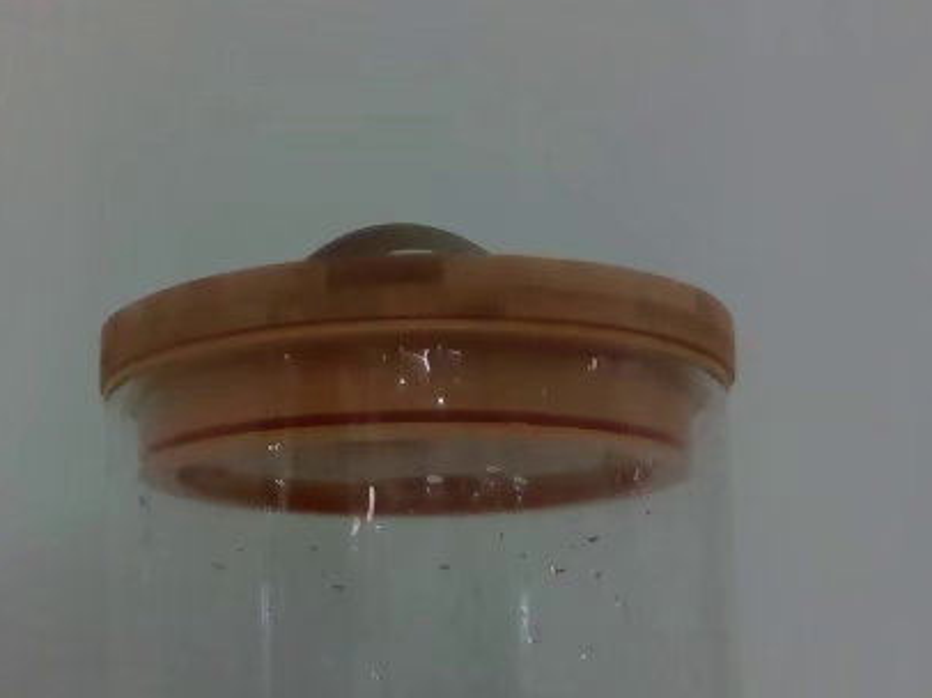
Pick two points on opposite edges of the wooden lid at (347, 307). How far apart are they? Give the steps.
Real size ~ 12.8 cm
Opposite edges: (119, 311), (718, 302)
Size in pixels = sqrt((718 - 119)**2 + (311 - 302)**2) = 599 px
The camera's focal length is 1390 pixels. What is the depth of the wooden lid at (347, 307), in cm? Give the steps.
Depth = focal length * real size / size in pixels = 1390 * 12.8 / 599 = 29.7 cm
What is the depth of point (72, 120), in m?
0.454
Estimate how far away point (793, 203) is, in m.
0.535
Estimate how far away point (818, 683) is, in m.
0.544
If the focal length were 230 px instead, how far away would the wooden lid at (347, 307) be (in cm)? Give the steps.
Depth = focal length * real size / size in pixels = 230 * 12.8 / 599 = 4.9 cm
